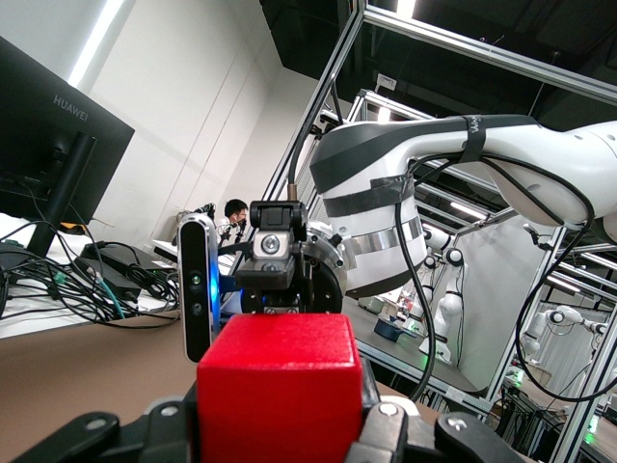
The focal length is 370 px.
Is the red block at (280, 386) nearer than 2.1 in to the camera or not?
No

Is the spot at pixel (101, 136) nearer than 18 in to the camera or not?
No

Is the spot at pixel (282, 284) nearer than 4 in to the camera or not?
No

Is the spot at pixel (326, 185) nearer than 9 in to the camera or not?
No

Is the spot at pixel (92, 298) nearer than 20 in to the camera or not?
No

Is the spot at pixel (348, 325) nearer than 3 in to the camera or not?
No

